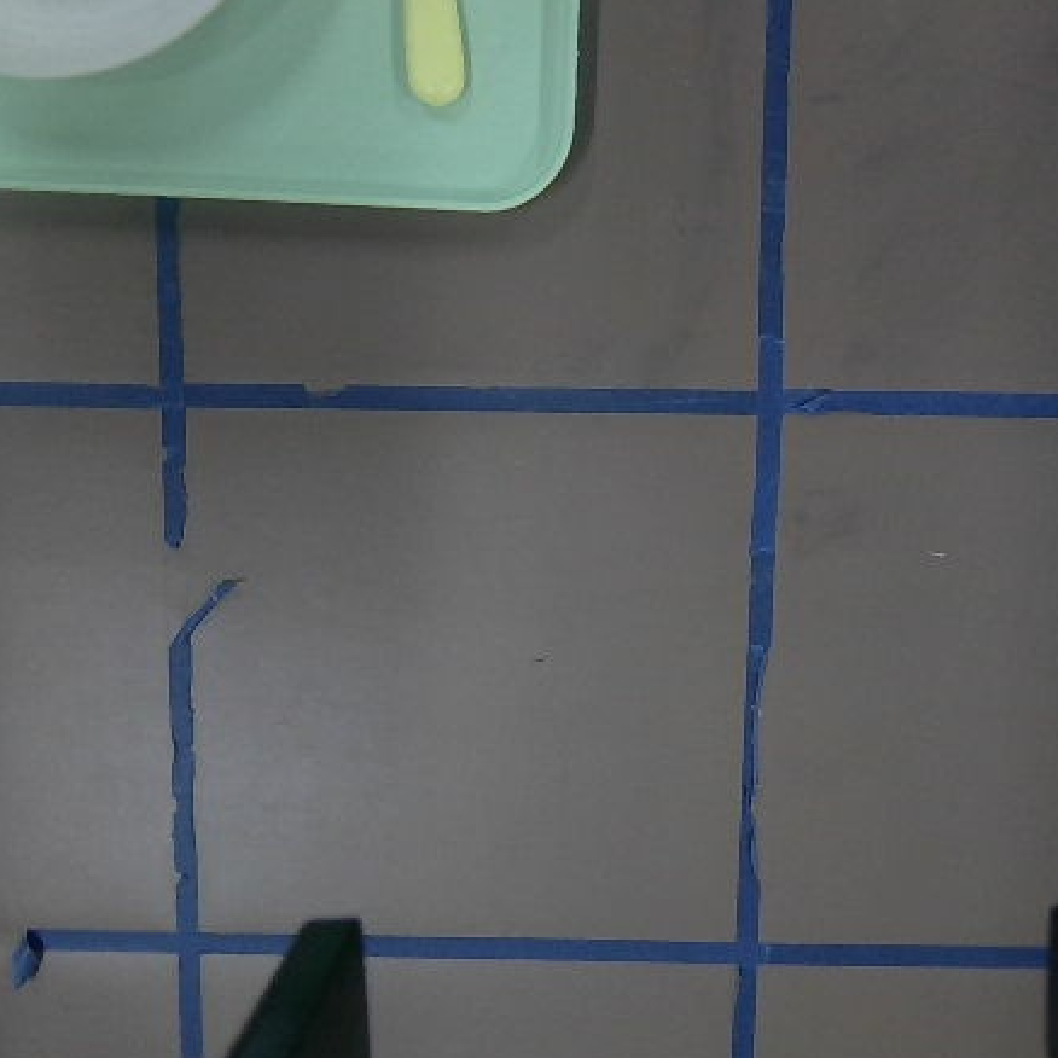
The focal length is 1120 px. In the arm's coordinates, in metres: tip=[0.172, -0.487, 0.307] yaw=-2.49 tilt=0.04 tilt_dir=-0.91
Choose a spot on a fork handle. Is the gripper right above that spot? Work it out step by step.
Fork handle: pixel (431, 35)
Going straight down, the gripper lands at: (652, 626)
Gap right in the picture ~ -0.082 m
Gap up in the picture ~ 0.239 m
Picture right, in the arm's axes = (cos(yaw), sin(yaw)) = (cos(-2.49), sin(-2.49)) = (-0.795, -0.606)
Picture up, in the arm's axes = (-sin(yaw), cos(yaw)) = (0.606, -0.795)
Move = gap right * picture right + gap up * picture up = -0.082 * (-0.795, -0.606) + 0.239 * (0.606, -0.795) = (0.210, -0.140) m
Target = tip + move = (0.172, -0.487) + (0.210, -0.140) = (0.382, -0.627) m
Distance to move = sqrt(0.210**2 + (-0.140)**2) = 0.252 m
Lined up (within 0.02 m)? 0.252 >= 0.02, so no
